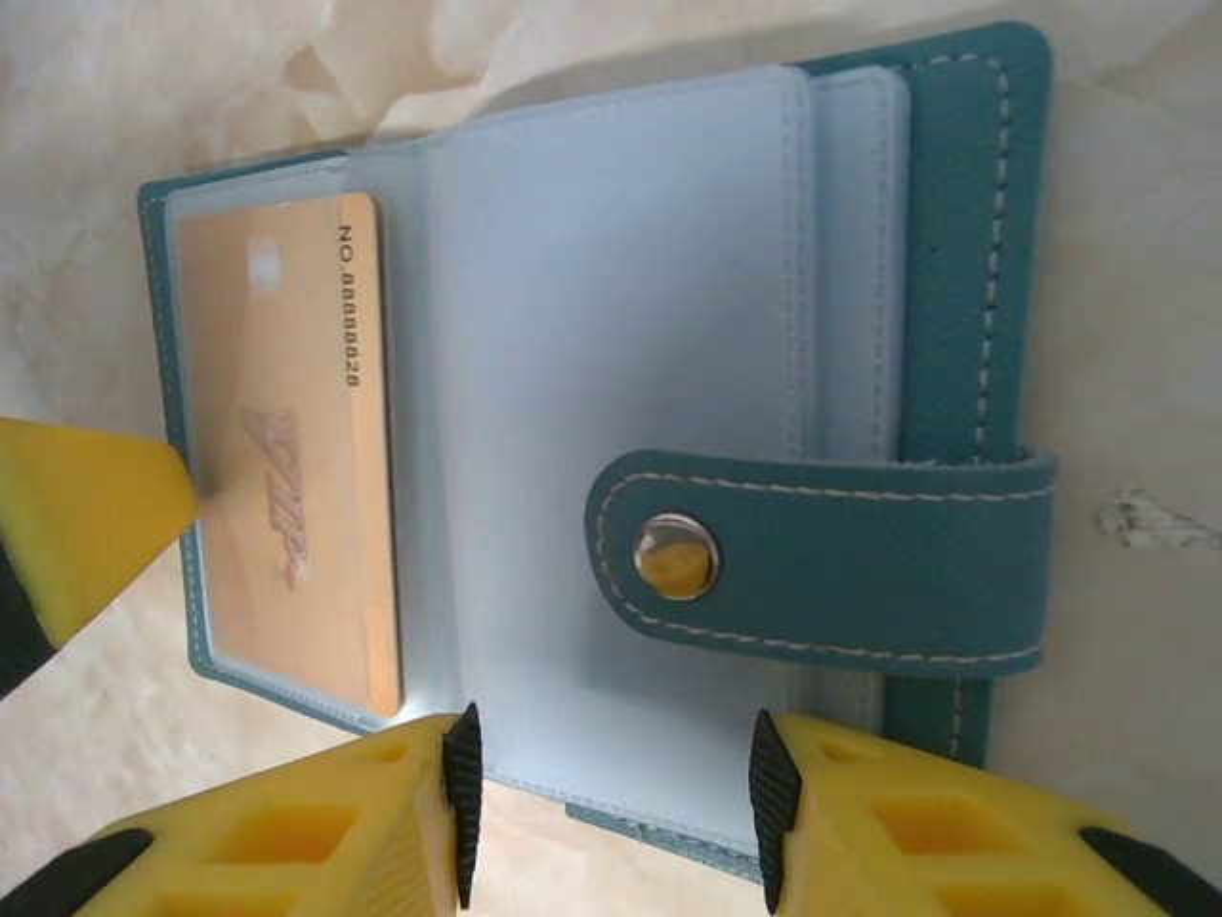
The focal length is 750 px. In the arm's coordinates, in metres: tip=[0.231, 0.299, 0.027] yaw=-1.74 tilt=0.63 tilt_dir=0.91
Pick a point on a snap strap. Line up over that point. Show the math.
Snap strap: at (841, 554)
Spot straight below the gripper: (659, 713)
Offset right in the picture ≈ 0.026 m
Offset up in the picture ≈ 0.029 m
Picture right, in the arm's axes = (cos(yaw), sin(yaw)) = (cos(-1.74), sin(-1.74)) = (-0.168, -0.986)
Picture up, in the arm's axes = (-sin(yaw), cos(yaw)) = (0.986, -0.168)
Move = offset right × picture right + offset up × picture up = 0.026 × (-0.168, -0.986) + 0.029 × (0.986, -0.168) = (0.024, -0.031) m
Target = tip + move = (0.231, 0.299) + (0.024, -0.031) = (0.255, 0.268) m
Length of the move = √(0.024² + (-0.031)²) = 0.039 m
Lined up before the move (within 0.02 m)? 0.039 ≥ 0.02, so no
